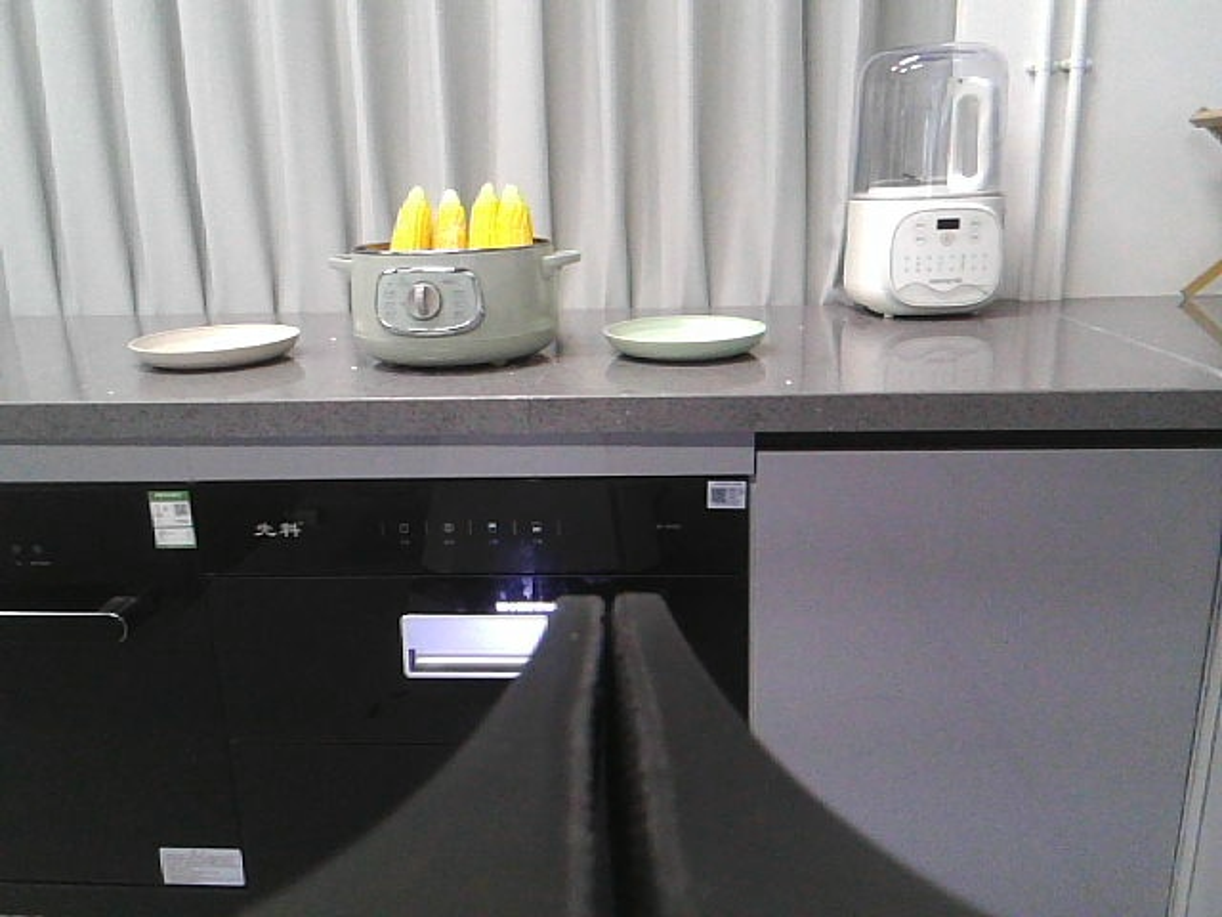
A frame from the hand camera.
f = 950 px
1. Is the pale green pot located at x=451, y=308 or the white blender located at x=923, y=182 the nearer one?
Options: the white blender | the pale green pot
the pale green pot
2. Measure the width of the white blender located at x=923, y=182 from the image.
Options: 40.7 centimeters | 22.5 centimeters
22.5 centimeters
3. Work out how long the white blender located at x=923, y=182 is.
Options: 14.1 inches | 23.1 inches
14.1 inches
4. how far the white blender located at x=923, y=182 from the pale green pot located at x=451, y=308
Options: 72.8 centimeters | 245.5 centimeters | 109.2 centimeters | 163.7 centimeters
72.8 centimeters
